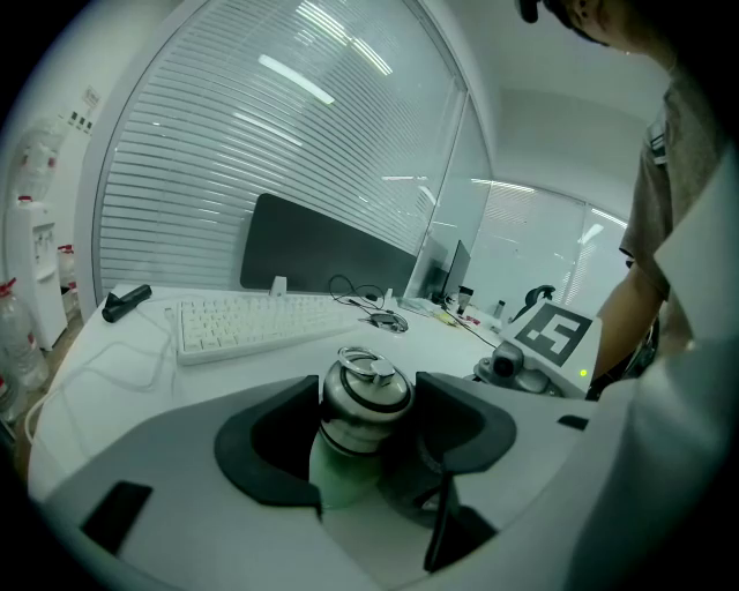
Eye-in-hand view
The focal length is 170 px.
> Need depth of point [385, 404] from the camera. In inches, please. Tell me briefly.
Roughly 3.0 inches.
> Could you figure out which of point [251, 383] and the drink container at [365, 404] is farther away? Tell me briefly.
point [251, 383]
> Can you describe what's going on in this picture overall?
A wide fisheye view shows a gripper with dark jaws around a metal-topped bottle at a white desk. A keyboard and a monitor sit on the desk in front of a glass partition with blinds. A person in a short-sleeved top stands at the right, and large water bottles are at the far left.
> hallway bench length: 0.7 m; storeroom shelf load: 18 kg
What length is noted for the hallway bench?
0.7 m
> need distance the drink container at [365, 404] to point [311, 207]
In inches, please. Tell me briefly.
It's about 21.1 inches.
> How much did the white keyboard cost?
Can't tell from the photo.
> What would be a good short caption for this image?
Gripper at work on an office desk
